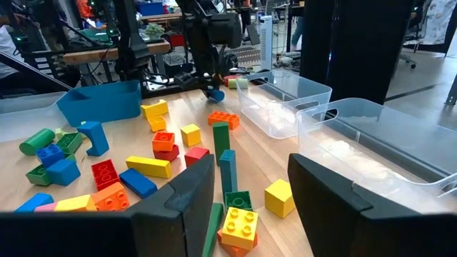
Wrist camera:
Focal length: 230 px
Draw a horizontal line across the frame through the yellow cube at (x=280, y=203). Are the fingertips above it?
Yep
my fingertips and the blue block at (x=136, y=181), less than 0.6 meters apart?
Yep
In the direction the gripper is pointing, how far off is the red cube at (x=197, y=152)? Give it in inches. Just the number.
9.7
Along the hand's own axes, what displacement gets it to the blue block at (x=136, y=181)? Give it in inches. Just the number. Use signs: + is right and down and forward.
[-6.0, 5.5, 8.0]
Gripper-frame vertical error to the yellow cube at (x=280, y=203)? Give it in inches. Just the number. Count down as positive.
5.0
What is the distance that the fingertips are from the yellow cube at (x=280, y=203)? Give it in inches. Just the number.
7.6
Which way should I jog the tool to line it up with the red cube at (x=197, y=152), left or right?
left
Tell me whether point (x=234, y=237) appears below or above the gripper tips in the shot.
Below
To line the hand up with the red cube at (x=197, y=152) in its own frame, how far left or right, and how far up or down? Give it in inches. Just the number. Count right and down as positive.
[-2.5, 4.5]
